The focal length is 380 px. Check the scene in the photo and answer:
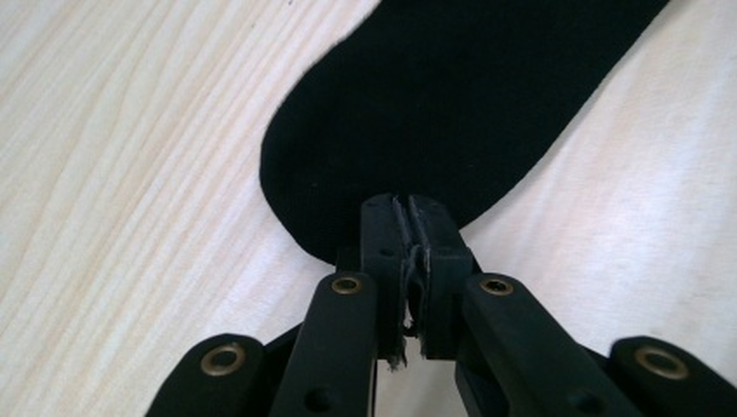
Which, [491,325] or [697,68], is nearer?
[491,325]

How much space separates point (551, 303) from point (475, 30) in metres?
0.086

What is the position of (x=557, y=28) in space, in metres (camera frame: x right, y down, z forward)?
(0.057, -0.055, 0.113)

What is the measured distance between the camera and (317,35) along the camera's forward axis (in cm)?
14.8

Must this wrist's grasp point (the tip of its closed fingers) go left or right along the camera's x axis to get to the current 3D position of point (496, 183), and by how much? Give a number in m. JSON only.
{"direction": "right", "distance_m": 0.025}

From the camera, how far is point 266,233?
0.130 metres

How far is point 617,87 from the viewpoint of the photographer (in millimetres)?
123

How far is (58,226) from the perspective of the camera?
14.6cm

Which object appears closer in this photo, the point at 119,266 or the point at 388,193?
the point at 388,193

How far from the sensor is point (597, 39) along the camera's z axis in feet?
0.416

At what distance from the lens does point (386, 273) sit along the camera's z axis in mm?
79

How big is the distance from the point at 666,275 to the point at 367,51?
113 mm

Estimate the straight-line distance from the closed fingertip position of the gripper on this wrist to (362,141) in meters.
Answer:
0.031

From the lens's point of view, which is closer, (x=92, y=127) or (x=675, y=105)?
(x=675, y=105)

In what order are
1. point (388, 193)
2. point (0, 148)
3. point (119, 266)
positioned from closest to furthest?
point (388, 193), point (119, 266), point (0, 148)

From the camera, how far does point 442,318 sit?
0.080 metres

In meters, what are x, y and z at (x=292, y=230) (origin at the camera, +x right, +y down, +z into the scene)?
(-0.023, 0.007, 0.116)

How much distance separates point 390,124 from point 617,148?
7.2cm

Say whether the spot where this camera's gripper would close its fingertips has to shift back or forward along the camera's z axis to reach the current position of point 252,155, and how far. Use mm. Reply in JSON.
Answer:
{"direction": "forward", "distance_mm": 26}

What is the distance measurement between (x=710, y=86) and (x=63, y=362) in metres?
0.233

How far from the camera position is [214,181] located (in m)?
0.139

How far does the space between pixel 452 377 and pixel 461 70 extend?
0.301 feet

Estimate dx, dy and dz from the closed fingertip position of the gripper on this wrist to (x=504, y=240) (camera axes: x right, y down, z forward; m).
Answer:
(0.032, 0.002, 0.003)

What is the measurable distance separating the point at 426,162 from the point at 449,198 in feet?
0.044

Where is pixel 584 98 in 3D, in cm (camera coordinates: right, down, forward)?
(6.9, -3.5, 12.0)

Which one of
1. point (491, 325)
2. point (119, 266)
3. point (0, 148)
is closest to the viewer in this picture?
point (491, 325)

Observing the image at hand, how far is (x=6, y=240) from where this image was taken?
14.8 cm
